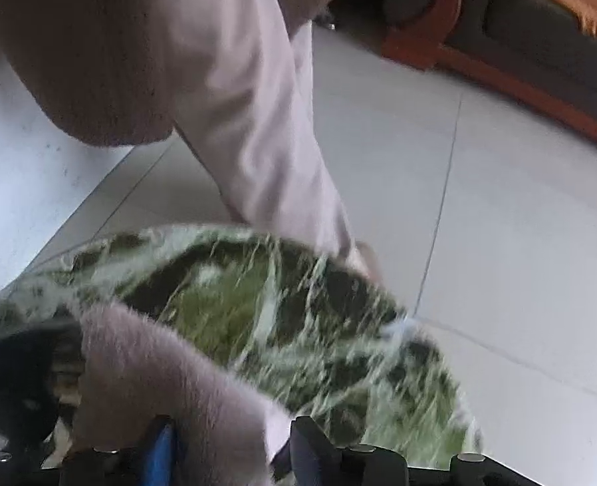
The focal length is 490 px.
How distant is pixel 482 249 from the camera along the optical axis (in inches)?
38.22

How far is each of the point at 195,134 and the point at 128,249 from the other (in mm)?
323

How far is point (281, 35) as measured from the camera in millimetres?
521

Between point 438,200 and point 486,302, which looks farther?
point 438,200

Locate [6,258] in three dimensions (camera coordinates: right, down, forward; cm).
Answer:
(-46.3, 1.3, 69.8)

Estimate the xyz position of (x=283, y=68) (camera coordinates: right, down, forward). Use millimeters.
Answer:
(-13, -199, 544)

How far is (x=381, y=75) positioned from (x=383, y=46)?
0.375 feet

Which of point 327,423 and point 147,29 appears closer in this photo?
point 327,423

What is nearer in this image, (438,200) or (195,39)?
(195,39)

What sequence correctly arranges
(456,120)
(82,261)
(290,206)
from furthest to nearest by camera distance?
(456,120) > (290,206) > (82,261)

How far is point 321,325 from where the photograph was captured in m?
0.249

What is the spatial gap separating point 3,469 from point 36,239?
0.797 m

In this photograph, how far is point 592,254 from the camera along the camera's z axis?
3.375ft

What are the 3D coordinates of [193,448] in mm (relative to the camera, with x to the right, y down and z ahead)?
(-25, 50, 113)

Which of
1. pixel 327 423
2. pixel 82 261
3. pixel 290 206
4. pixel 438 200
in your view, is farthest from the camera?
pixel 438 200

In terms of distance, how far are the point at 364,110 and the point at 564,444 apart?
874 millimetres

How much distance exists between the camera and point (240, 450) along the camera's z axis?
11.3 centimetres

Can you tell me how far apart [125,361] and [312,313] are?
13.3cm

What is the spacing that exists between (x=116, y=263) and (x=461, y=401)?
19.4cm

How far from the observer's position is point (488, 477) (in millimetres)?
78

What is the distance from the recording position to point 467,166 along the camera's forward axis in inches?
44.71

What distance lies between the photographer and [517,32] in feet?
3.911

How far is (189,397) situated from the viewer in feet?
0.398
